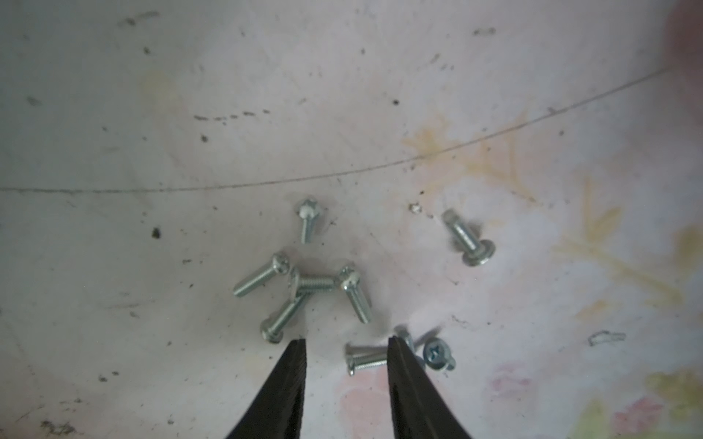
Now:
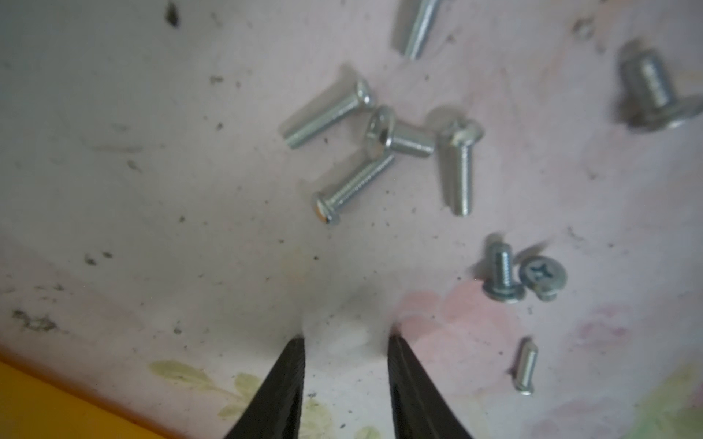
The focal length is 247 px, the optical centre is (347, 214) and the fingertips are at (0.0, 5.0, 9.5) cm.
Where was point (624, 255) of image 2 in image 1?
[502, 328]
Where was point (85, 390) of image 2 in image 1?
out of view
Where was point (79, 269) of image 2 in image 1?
[94, 385]
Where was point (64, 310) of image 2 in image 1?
[81, 417]
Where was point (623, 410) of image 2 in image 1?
out of view
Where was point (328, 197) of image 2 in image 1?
[269, 326]
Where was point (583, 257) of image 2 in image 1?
[472, 333]
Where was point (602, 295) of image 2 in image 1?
[498, 357]
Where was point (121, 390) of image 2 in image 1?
out of view
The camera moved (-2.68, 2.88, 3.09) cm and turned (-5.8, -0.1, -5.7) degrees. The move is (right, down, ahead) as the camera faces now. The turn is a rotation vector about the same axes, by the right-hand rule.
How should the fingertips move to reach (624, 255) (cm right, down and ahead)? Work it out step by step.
Same point in image 1: (502, 328)
Lens distortion: small
Without the rotation = (502, 328) rotated by (5.8, 0.1, 5.7) degrees = (486, 313)
Parallax in x = 486 - 624 = -138 px
Pixels from centre = 486 - 347 = 139 px
Depth = (focal length * move right - pixels from centre * move ahead) / parallax = (247 * (-2.68) - 139 * 3.09) / (-138) = (-661.96 - 429.51) / (-138) = -1091.47 / (-138) = 7.9 cm
Right of the camera = (x - centre x) * depth / focal length = (624 - 347) * 7.9 / 247 = 8.9 cm
Down from the camera = (y - centre y) * depth / focal length = (255 - 214) * 7.9 / 247 = 1.3 cm
Offset = (right, down, depth) - fingertips = (8.9, 1.3, 7.9) - (0.0, 5.0, 9.5) = (8.9, -3.7, -1.6) cm
Between the fingers? no
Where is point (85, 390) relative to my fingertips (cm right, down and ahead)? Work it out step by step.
Same point in image 1: out of view, so can't triangulate
Estimated depth ≈ 10.2 cm
Right of the camera ≈ -10.8 cm
Down from the camera ≈ 6.9 cm
Offset = (right, down, depth) - fingertips = (-10.8, 6.9, 10.2) - (0.0, 5.0, 9.5) = (-10.8, 1.9, 0.7) cm
Between the fingers? no
